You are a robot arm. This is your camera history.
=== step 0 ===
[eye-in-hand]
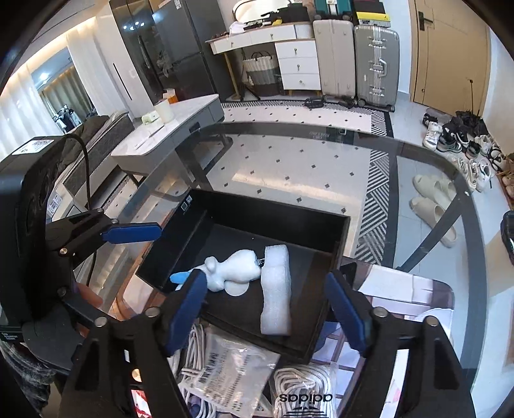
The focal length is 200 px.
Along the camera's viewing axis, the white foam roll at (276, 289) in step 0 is 0.17 metres out.
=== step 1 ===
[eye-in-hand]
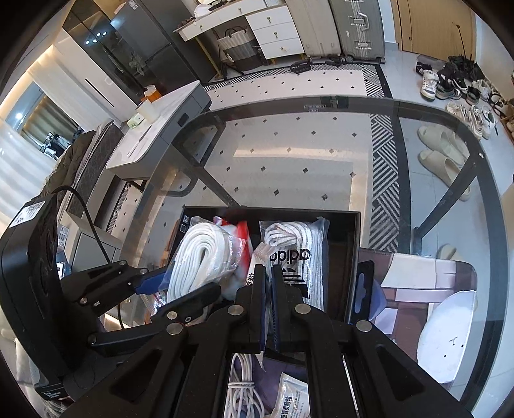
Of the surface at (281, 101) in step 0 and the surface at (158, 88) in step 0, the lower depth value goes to the surface at (281, 101) in step 0.
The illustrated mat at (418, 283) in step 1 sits 0.15 metres from the camera.
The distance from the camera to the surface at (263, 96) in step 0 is 1.66 metres.
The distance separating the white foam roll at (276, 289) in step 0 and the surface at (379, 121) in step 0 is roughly 1.44 metres.
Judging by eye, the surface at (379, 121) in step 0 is 1.10 metres from the camera.
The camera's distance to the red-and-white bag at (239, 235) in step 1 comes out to 0.17 metres.
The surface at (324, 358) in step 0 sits 0.15 metres from the camera.
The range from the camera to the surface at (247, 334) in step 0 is 0.15 metres.
